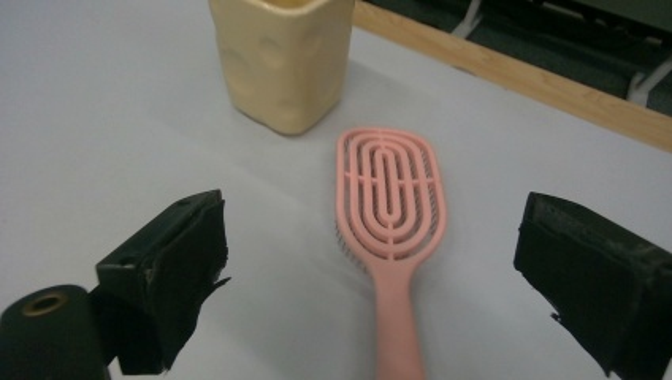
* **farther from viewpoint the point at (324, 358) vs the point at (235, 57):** point at (235, 57)
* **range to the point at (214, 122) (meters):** 0.298
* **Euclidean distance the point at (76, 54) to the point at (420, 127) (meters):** 0.340
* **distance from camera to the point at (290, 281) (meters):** 0.223
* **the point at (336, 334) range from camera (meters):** 0.207
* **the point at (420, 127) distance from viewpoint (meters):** 0.315
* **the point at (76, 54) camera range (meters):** 0.334
